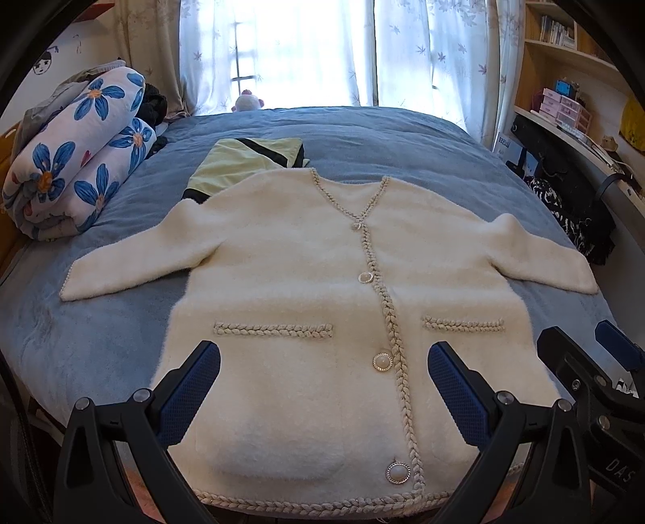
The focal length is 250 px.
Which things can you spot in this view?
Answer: A cream cardigan, a bed with a blue cover, a rolled floral quilt, a pale green and black cloth, curtains, a plush toy, shelves and black gripper jaws.
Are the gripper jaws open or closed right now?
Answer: They are open.
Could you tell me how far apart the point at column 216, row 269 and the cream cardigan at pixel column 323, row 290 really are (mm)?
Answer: 176 mm
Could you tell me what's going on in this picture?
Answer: A cream cardigan with braided trim is spread out on a blue-covered bed in front of a curtained window, with black gripper jaws reaching in from the bottom.
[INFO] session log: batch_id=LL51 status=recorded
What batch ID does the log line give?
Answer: LL51
